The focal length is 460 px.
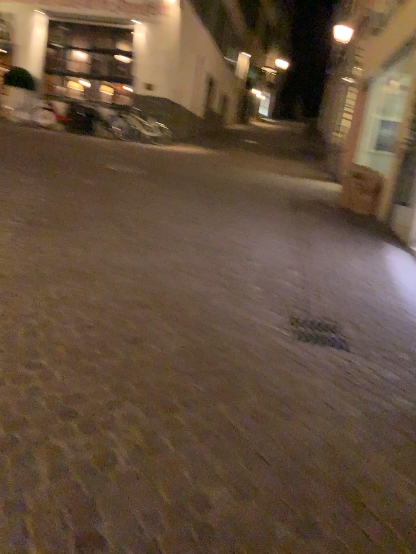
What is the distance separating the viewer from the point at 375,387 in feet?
8.43

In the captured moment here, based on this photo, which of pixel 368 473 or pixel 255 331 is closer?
pixel 368 473

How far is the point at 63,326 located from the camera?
2695mm

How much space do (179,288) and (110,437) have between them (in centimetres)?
186

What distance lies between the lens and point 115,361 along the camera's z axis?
7.95ft

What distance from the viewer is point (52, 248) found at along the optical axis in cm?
391

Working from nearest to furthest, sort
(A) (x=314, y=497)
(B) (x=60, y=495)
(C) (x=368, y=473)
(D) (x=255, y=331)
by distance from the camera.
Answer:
(B) (x=60, y=495), (A) (x=314, y=497), (C) (x=368, y=473), (D) (x=255, y=331)

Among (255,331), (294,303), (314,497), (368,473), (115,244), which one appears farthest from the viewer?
(115,244)

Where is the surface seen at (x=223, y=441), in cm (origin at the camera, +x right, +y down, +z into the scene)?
(7, 71, 192)

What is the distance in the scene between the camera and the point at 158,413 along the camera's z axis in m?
2.04

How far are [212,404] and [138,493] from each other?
646mm

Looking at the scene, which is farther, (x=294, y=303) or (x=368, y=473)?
(x=294, y=303)

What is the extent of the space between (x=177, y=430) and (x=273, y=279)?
244 centimetres

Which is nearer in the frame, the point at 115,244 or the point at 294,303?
the point at 294,303

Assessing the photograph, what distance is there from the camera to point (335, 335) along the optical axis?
3.26 m

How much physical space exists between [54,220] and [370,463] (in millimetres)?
3780

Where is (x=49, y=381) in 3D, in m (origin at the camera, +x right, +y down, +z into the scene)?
(-0.74, 0.52, 2.16)

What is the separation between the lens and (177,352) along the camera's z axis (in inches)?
103

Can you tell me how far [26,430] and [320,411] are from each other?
4.42 ft

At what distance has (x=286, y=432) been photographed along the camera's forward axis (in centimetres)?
204

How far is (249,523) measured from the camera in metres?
1.54

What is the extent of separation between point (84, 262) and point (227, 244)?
174 centimetres

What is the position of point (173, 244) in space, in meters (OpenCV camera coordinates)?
(-0.34, -0.27, 4.65)
